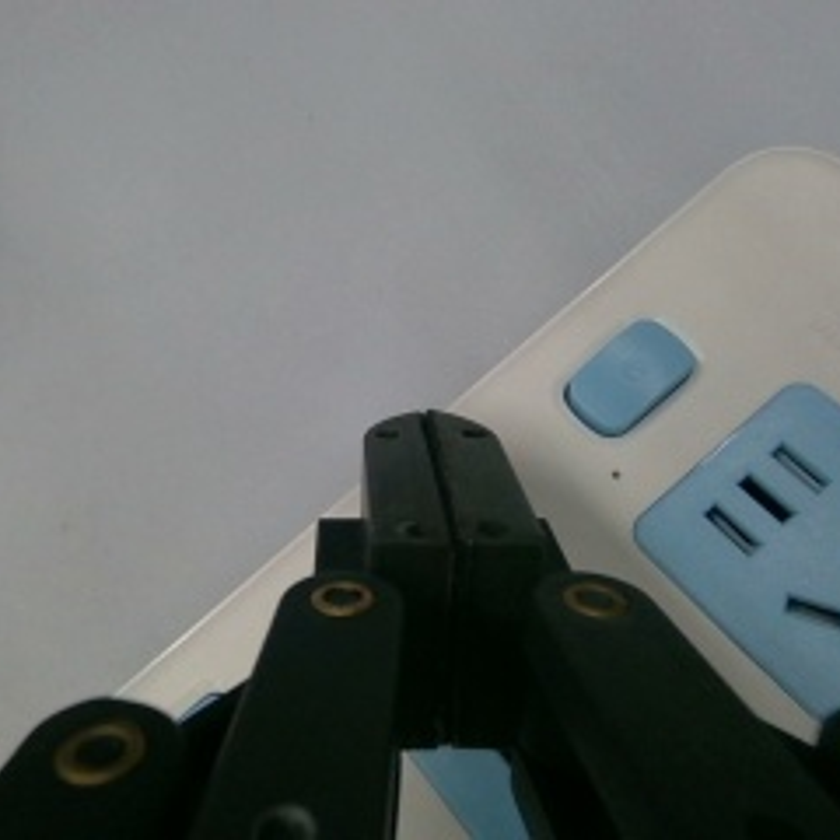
How far is the socket at (827, 551) away from the blue switch at (642, 365)?
A: 3.4 centimeters B: 2.0 centimeters C: 1.1 centimeters
A
What would you say the width of the blue switch is?
1.1 centimeters
How long is the blue switch in reality?
1.8 centimeters
please estimate depth for the blue switch
A: 5.7 centimeters B: 11.2 centimeters
B
